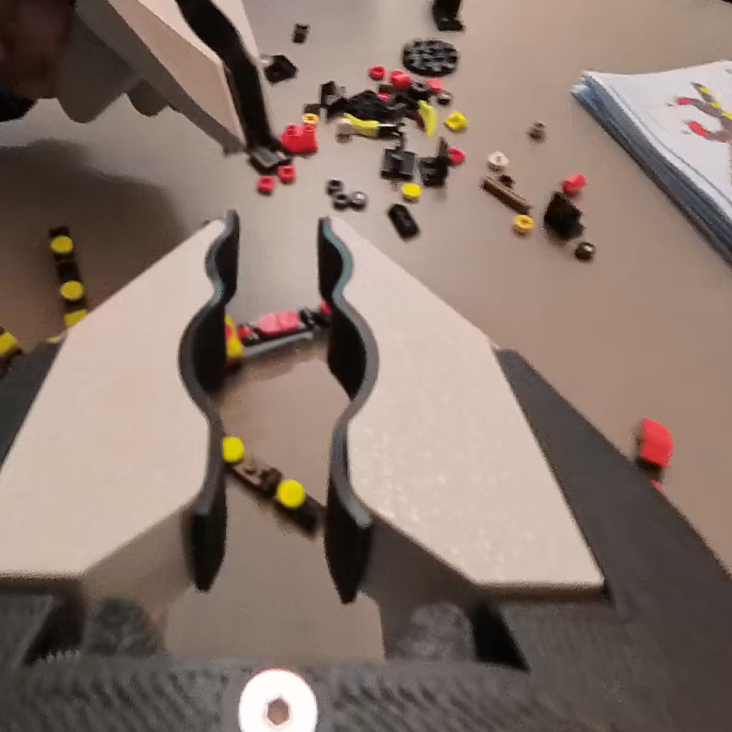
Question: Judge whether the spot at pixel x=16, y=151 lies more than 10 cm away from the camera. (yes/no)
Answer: yes

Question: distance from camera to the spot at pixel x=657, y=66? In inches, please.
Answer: about 14.1 in

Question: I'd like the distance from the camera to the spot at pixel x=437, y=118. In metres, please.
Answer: about 0.315 m

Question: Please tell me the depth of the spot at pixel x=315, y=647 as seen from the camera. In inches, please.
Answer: about 7.5 in

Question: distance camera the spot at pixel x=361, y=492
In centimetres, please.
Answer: about 7.6 cm

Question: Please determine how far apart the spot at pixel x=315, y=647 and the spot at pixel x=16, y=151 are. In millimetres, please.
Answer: about 248 mm

